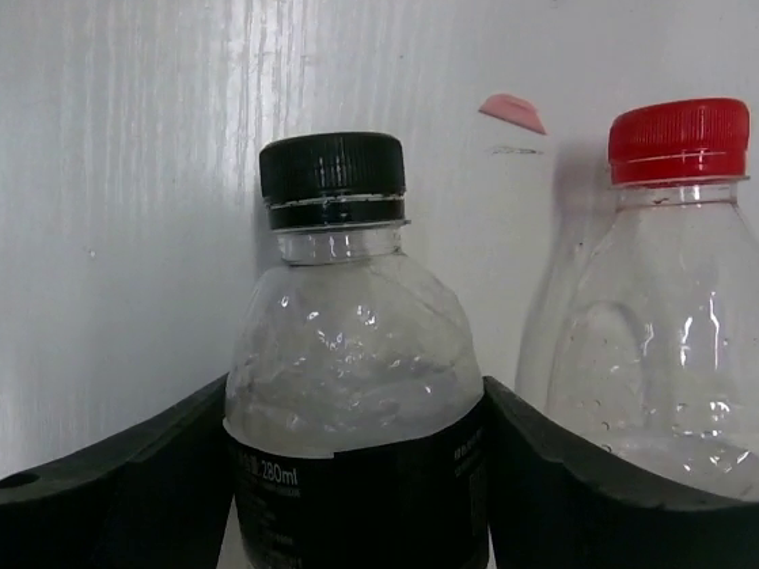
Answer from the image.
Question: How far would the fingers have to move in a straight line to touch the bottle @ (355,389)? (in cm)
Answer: My estimate: 4.7 cm.

